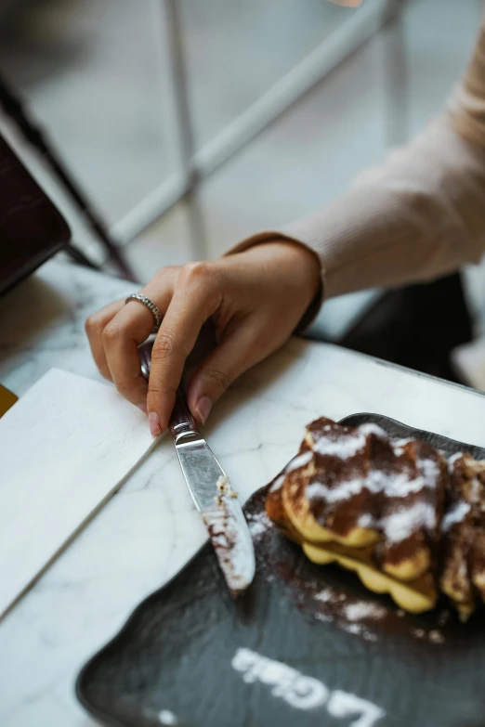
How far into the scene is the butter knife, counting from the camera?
I'd estimate 68.3 centimetres.
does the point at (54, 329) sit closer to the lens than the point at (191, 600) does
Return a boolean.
False
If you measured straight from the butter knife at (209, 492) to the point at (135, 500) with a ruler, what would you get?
That's roughly 5.3 centimetres.
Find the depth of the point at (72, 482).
71.3 centimetres.
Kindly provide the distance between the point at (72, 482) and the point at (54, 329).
About 17.7 centimetres.
